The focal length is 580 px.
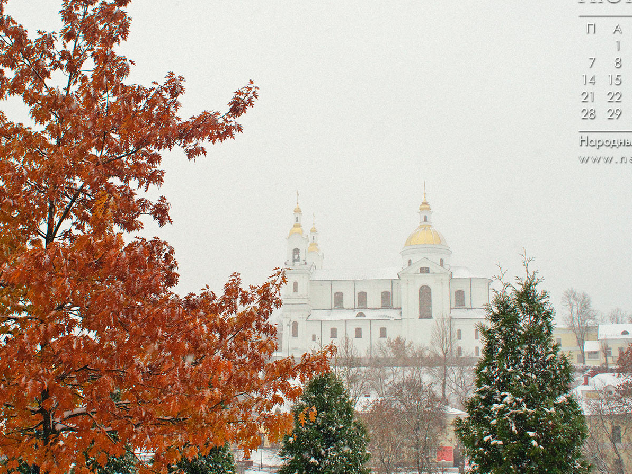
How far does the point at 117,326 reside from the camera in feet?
16.6

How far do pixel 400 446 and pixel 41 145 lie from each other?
19.3 m

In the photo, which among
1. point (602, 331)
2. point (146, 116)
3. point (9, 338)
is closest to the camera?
point (9, 338)

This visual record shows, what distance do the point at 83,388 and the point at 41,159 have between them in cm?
274

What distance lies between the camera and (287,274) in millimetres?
65838

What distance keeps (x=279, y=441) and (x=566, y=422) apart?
4.14m

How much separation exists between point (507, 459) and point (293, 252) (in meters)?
62.6

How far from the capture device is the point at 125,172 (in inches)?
262

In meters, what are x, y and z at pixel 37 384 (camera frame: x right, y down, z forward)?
(-2.38, 1.26, 4.70)

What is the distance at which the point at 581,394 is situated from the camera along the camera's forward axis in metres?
31.3

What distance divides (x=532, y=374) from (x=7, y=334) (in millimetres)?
7232

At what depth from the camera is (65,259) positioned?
4785mm

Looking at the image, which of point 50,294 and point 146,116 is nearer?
point 50,294

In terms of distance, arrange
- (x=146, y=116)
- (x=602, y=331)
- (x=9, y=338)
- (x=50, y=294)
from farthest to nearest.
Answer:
(x=602, y=331), (x=146, y=116), (x=9, y=338), (x=50, y=294)

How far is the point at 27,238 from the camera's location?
6.44 metres

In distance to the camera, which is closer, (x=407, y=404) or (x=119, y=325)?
(x=119, y=325)

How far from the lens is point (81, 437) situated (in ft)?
17.2

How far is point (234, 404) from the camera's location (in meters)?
6.49

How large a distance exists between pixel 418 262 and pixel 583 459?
194 feet

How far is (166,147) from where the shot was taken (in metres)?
6.81

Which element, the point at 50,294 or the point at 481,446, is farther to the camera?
the point at 481,446

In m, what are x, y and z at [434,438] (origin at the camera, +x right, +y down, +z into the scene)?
(4.57, 7.88, 22.87)

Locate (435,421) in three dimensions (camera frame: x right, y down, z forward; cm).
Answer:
(502, 783, 2491)
